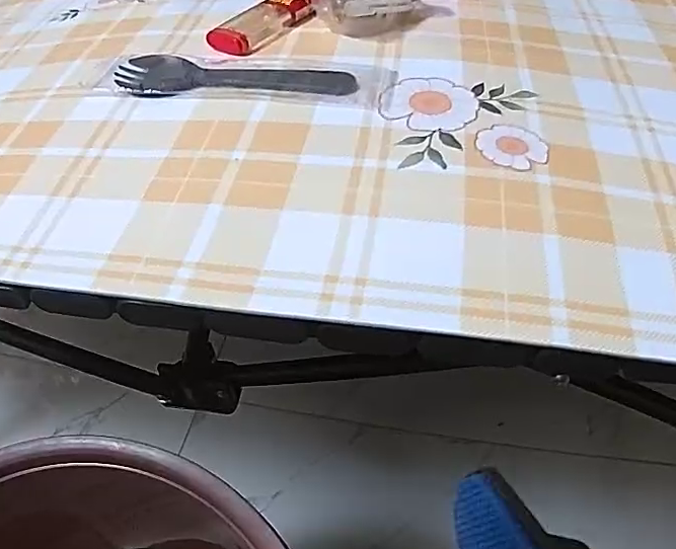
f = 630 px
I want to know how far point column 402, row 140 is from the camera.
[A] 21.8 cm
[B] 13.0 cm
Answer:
A
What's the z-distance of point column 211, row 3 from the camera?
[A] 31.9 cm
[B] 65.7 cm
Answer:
A
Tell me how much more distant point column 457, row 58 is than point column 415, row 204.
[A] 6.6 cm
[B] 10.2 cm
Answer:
A
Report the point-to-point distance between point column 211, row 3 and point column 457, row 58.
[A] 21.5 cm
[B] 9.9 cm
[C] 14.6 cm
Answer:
C
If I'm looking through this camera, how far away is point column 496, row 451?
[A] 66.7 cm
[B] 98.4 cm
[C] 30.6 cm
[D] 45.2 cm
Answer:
A
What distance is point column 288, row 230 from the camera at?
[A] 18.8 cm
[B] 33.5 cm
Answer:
A
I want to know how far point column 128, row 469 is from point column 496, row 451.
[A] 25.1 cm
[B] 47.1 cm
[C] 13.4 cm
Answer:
B
